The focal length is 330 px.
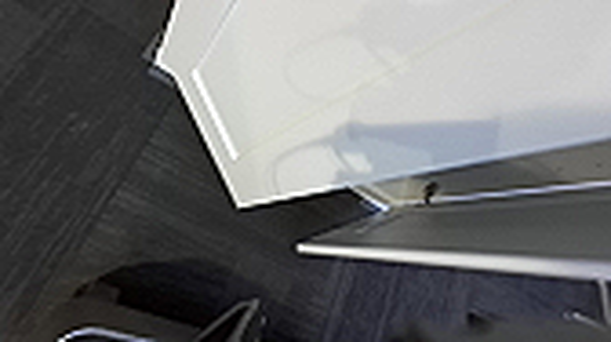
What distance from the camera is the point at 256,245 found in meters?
0.84

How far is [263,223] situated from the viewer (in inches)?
33.77

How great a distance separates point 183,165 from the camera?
770 mm

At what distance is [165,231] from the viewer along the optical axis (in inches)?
28.72

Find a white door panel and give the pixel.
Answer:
(383, 85)

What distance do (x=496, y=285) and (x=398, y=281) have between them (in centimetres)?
59.6

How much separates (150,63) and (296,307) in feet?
2.34

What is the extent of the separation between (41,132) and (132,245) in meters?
0.28

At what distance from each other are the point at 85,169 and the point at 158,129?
0.559 ft

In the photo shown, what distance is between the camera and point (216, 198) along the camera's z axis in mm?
801

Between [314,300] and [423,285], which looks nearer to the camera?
[314,300]

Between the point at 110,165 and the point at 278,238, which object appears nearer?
the point at 110,165

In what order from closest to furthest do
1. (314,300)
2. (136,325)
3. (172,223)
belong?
(136,325) → (172,223) → (314,300)

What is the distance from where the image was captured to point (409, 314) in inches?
42.59

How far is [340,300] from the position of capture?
94.9 centimetres

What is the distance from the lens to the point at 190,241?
755 millimetres

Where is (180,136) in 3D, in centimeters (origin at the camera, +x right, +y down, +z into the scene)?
(-28.8, -10.4, 77.5)

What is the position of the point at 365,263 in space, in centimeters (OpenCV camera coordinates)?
(20.1, 26.1, 101.8)
